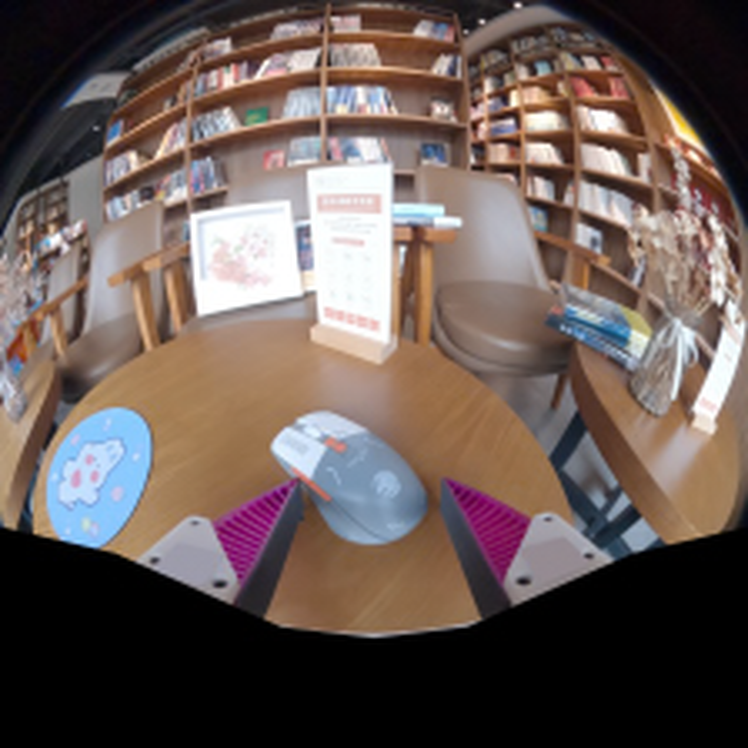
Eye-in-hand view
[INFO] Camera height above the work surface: 19 cm.
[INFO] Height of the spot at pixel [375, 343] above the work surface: 2 cm.
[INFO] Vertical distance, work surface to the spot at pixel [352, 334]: 2 cm.
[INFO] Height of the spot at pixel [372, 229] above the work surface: 15 cm.
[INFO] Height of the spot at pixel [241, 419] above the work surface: 0 cm.
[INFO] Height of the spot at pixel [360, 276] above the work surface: 9 cm.
